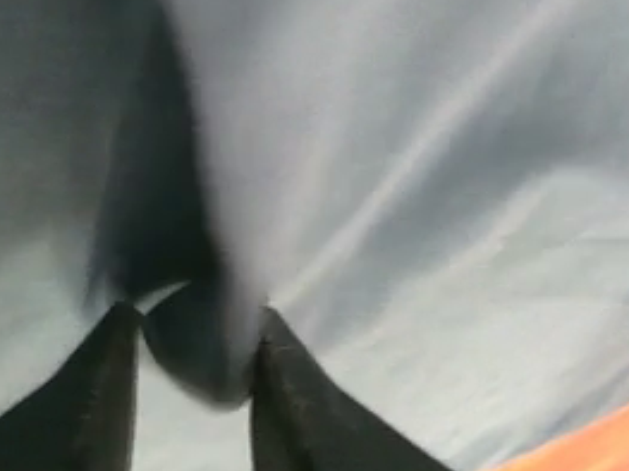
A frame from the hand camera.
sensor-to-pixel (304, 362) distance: 118 mm
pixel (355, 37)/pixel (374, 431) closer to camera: Pixel (374, 431)
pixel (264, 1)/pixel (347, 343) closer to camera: Pixel (264, 1)
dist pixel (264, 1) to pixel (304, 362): 62 mm
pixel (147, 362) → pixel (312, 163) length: 58 mm
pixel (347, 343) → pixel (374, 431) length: 156 mm
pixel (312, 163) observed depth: 182 mm
